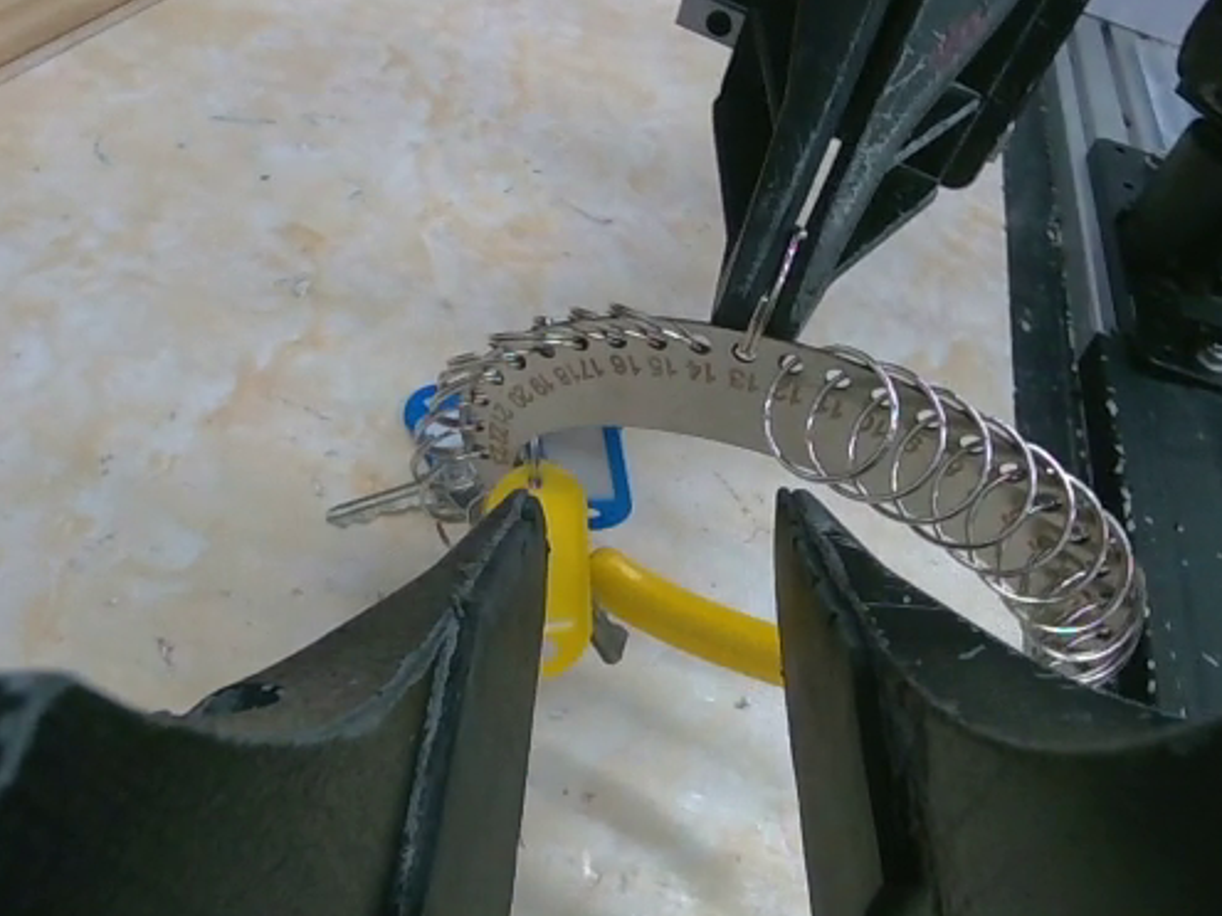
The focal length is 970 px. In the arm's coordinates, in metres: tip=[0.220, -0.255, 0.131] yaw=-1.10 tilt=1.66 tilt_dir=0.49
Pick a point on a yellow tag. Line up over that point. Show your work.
Yellow tag: at (569, 613)
Where the gripper would land: (573, 820)
Offset right in the image ≈ -0.010 m
Offset up in the image ≈ 0.006 m
Image right, in the arm's axes = (cos(yaw), sin(yaw)) = (cos(-1.10), sin(-1.10)) = (0.454, -0.891)
Image up, in the arm's axes = (-sin(yaw), cos(yaw)) = (0.891, 0.454)
Move = offset right × image right + offset up × image up = -0.010 × (0.454, -0.891) + 0.006 × (0.891, 0.454) = (0.001, 0.012) m
Target = tip + move = (0.220, -0.255) + (0.001, 0.012) = (0.221, -0.243) m
Length of the move = √(0.001² + 0.012²) = 0.012 m
Already lined up (within 0.02 m)? 0.012 < 0.02, so yes
